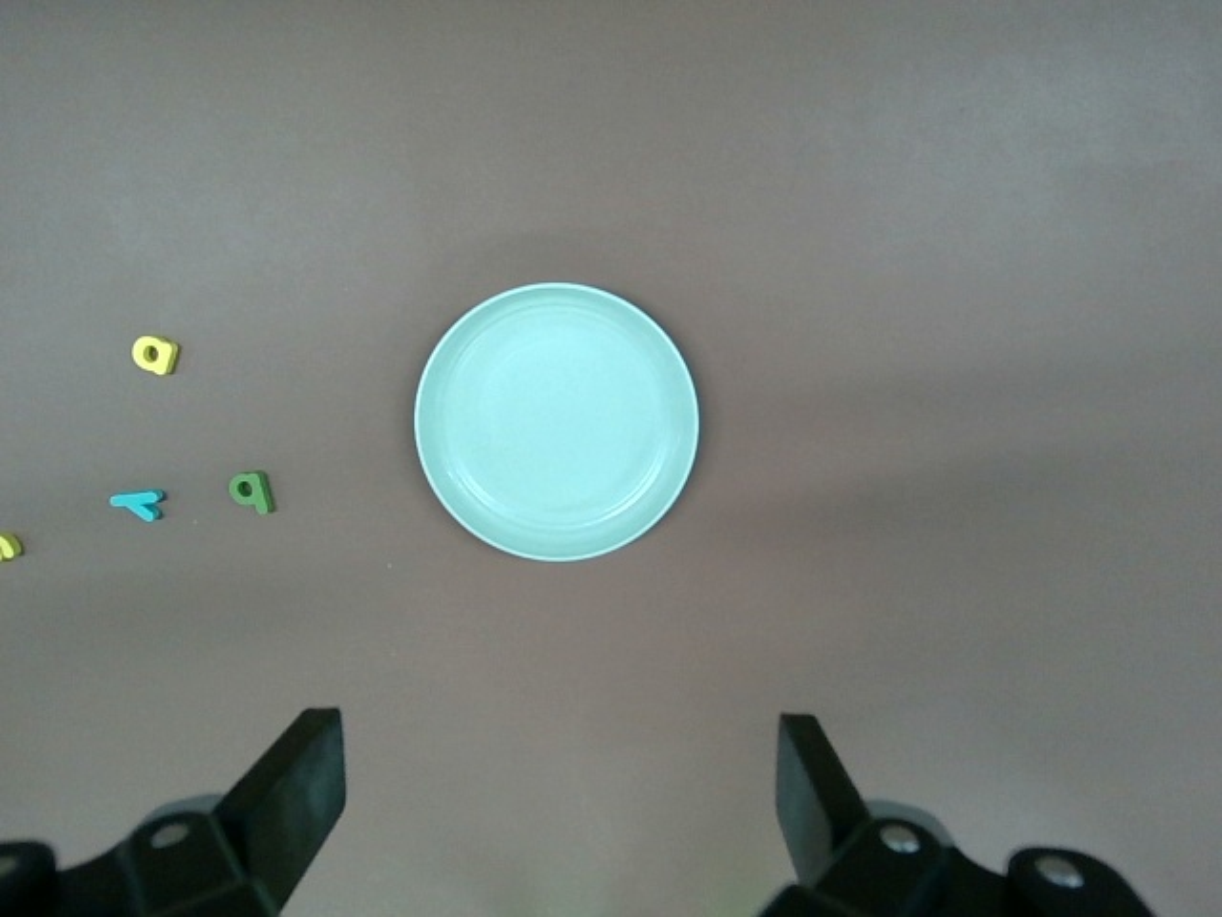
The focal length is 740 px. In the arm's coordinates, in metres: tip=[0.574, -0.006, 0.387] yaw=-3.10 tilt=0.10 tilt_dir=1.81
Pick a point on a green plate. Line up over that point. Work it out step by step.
Green plate: pixel (554, 423)
Where the gripper would land: (584, 430)
Gap right in the picture ≈ -0.022 m
Gap up in the picture ≈ 0.006 m
Picture right, in the arm's axes = (cos(yaw), sin(yaw)) = (cos(-3.10), sin(-3.10)) = (-0.999, -0.042)
Picture up, in the arm's axes = (-sin(yaw), cos(yaw)) = (0.042, -0.999)
Move = gap right · picture right + gap up · picture up = -0.022 · (-0.999, -0.042) + 0.006 · (0.042, -0.999) = (0.022, -0.005) m
Target = tip + move = (0.574, -0.006) + (0.022, -0.005) = (0.596, -0.011) m
Length of the move = √(0.022² + (-0.005)²) = 0.023 m
Lined up before the move (within 0.02 m)? 0.023 ≥ 0.02, so no
